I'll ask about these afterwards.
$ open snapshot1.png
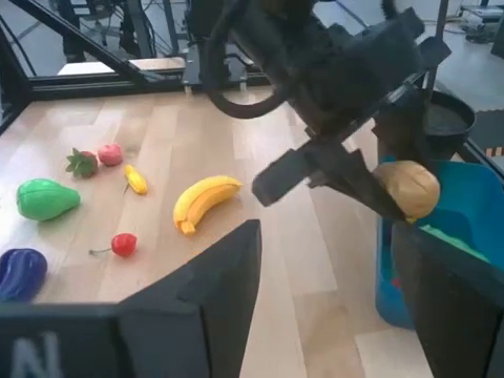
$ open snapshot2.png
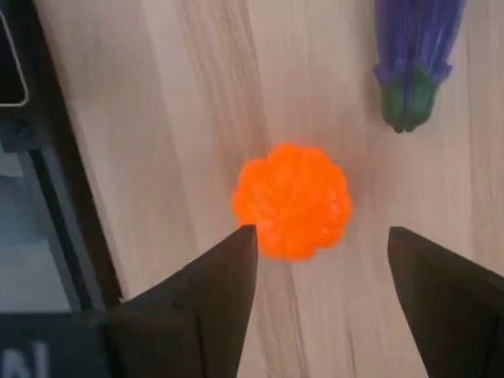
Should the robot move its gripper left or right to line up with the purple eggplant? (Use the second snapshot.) right
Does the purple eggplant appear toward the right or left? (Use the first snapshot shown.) left
